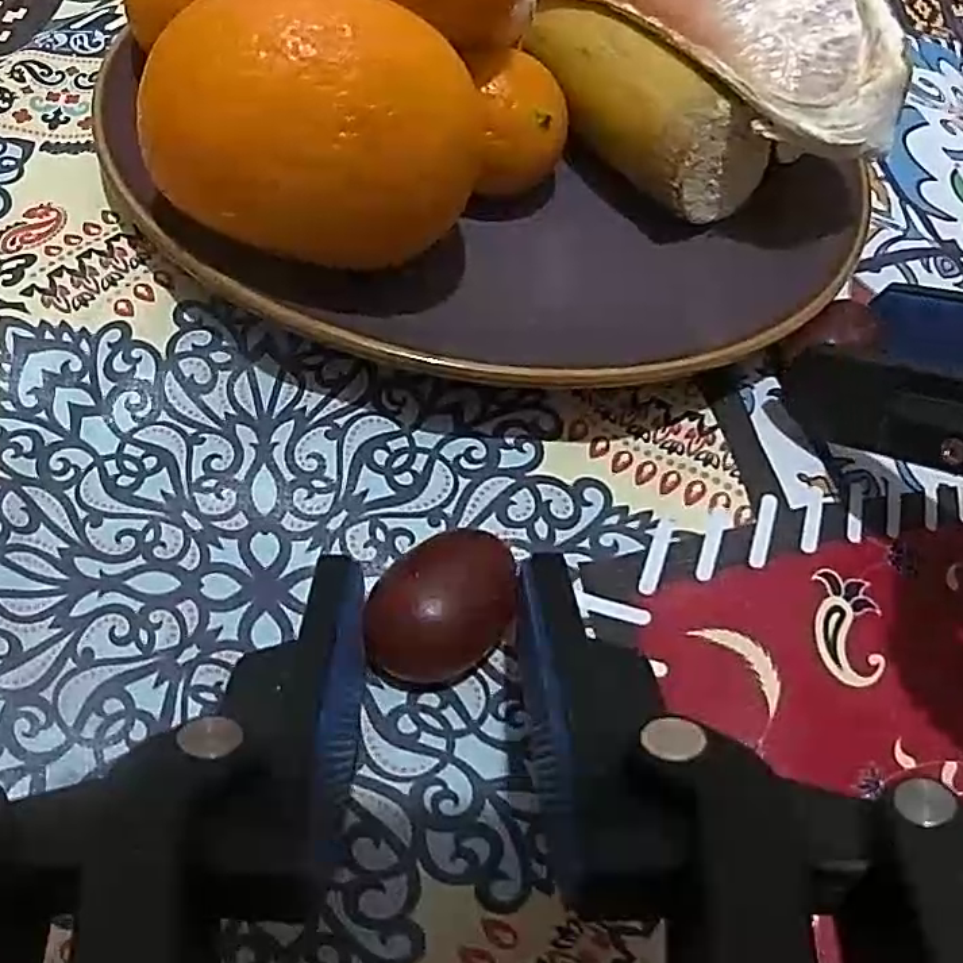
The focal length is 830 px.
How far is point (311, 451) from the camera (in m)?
0.14
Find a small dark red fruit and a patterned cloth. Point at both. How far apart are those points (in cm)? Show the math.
Small dark red fruit: pixel (440, 605), depth ≈ 11.6 cm
Patterned cloth: pixel (120, 499), depth ≈ 13.3 cm
Difference in the image plane ≈ 5.6 cm
Depth difference = 13.3 - 11.6 = 1.7 cm
Total distance = √(difference in the image plane² + depth difference²) = √(5.6² + 1.7²) = 5.9 cm
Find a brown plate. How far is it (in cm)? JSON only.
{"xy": [582, 296], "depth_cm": 17.0}
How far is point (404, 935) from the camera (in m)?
0.09
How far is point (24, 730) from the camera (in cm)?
10.5
